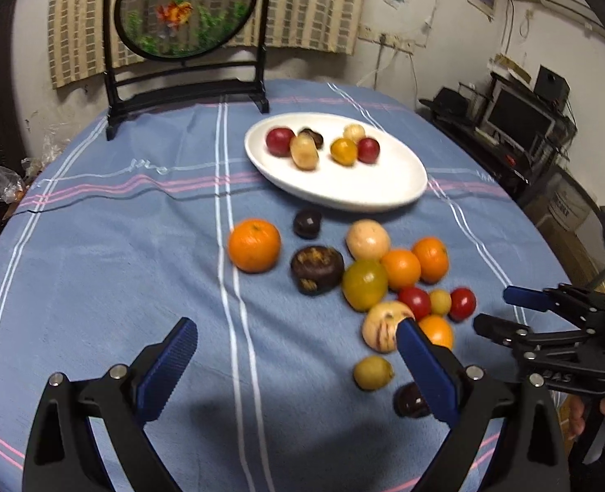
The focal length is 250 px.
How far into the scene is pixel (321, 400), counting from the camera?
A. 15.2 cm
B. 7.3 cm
A
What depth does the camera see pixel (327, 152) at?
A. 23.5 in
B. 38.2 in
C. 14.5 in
C
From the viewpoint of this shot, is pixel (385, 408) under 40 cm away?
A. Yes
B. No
A
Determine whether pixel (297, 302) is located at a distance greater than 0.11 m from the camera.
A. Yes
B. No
A
